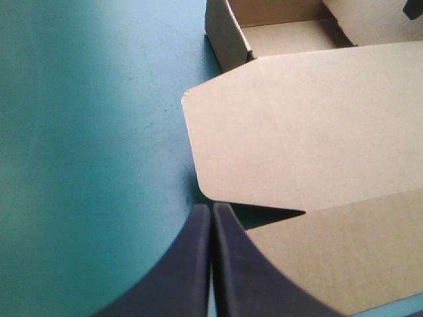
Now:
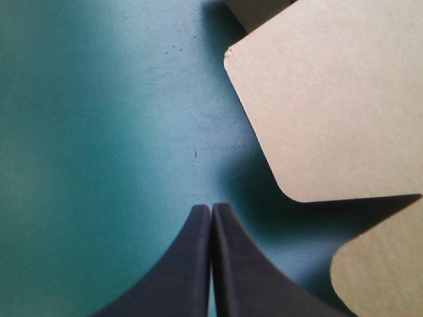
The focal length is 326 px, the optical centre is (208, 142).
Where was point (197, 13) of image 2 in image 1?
[192, 76]
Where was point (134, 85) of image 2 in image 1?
[137, 139]
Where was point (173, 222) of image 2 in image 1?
hidden
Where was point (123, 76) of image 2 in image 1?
[128, 131]
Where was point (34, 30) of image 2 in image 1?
[52, 88]
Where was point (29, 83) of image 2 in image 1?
[47, 135]
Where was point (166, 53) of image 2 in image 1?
[165, 110]
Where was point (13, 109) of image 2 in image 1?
[33, 159]
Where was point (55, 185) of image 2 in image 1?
[68, 227]
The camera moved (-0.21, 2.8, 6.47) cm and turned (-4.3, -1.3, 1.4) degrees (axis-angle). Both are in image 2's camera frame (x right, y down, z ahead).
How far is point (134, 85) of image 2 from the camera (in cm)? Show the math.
Same point in image 1: (137, 139)
Lens distortion: small
Without the rotation = (137, 139) rotated by (4.3, 1.3, -1.4) degrees = (144, 116)
Disparity in y = 116 - 85 = 31 px
Pixels from centre = 116 - 142 = -26 px
Depth = (focal length * move down - pixels from centre * move ahead) / disparity = (326 * 2.8 - (-26) * 6.47) / 31 = (912.8 - (-168.22)) / 31 = 1081.02 / 31 = 34.9 cm
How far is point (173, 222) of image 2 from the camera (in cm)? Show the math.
Same point in image 1: hidden, so can't triangulate
Estimated depth ~ 27.7 cm
